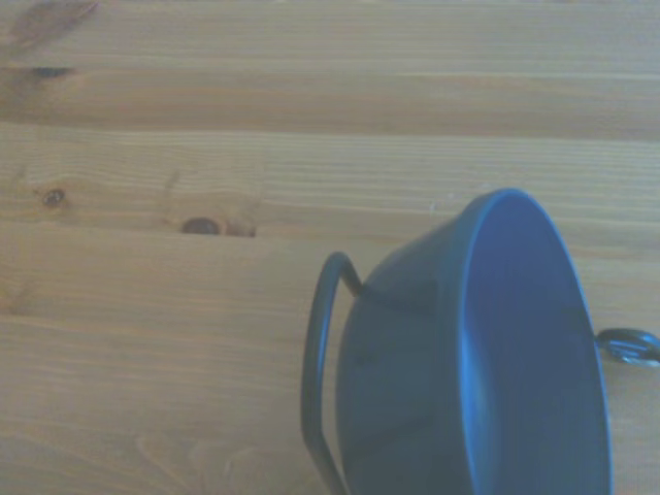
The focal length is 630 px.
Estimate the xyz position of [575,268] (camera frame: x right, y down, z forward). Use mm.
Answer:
(107, 8, 276)

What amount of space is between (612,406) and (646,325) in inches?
1.48

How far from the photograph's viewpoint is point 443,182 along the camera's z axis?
0.300 meters

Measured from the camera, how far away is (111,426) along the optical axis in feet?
0.895

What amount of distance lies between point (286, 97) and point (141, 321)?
5.31 inches

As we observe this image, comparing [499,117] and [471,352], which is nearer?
[471,352]

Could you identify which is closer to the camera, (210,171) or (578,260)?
(578,260)

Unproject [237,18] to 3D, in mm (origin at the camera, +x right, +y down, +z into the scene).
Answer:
(-50, -130, 355)

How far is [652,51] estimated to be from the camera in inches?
12.31

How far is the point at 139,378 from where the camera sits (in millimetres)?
280

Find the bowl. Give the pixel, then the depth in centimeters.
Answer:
[485,360], 25.7 centimeters

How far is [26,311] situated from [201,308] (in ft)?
0.277

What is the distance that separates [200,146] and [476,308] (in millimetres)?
162

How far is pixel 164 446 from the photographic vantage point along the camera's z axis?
0.876 feet

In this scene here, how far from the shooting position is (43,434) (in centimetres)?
27.5

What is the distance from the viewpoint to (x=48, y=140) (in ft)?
1.110

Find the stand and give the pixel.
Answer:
(319, 352)

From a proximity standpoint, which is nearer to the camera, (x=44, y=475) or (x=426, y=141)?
(x=44, y=475)

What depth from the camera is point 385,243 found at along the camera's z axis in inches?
11.46
